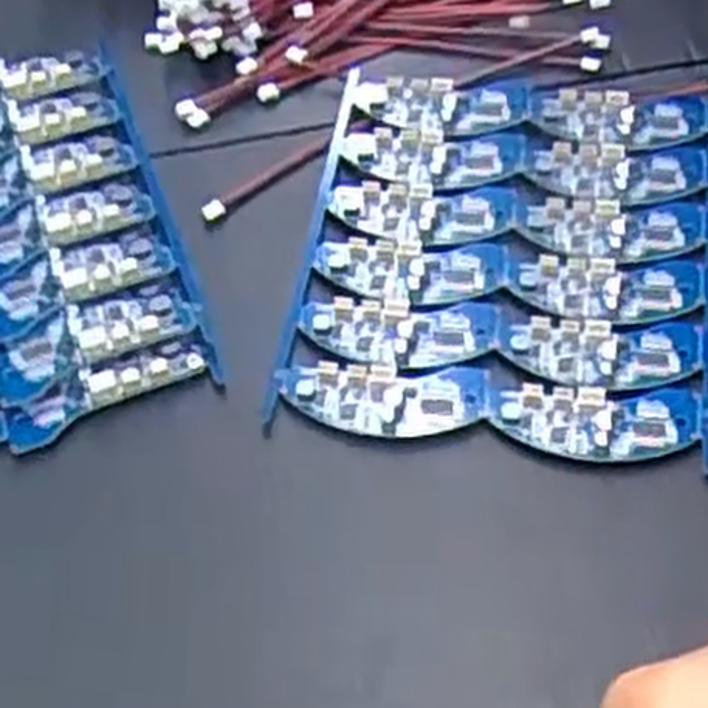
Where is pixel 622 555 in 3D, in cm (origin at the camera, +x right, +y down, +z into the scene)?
(7.7, 5.8, 35.6)

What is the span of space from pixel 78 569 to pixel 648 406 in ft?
0.586

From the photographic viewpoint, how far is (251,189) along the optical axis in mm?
446

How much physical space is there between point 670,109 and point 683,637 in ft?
0.649

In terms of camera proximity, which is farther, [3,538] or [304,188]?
[304,188]

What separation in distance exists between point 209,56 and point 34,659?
239 millimetres

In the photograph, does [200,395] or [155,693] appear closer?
[155,693]

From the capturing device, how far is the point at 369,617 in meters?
0.352

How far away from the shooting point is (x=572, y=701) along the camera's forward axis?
33.2cm

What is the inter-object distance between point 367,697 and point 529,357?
11.8 centimetres

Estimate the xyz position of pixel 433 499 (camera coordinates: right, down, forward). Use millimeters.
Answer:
(24, 44, 371)

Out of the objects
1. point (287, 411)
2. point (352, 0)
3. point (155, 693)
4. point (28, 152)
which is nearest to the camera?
point (155, 693)

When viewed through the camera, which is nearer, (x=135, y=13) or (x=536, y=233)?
(x=536, y=233)

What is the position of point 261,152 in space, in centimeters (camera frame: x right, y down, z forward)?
(-3.5, -7.5, 45.9)

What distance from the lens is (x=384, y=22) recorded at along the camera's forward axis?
492 millimetres

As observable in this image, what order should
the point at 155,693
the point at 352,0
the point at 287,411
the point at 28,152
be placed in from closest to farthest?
the point at 155,693 < the point at 287,411 < the point at 28,152 < the point at 352,0

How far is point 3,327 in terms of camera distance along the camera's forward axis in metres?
0.403

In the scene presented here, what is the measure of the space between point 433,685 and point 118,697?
0.087 meters

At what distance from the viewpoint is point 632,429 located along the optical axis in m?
0.372

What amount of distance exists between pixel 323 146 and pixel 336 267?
6.2cm

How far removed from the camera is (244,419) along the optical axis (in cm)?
39.4

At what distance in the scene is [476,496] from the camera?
1.213ft

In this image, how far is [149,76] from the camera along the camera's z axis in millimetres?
475
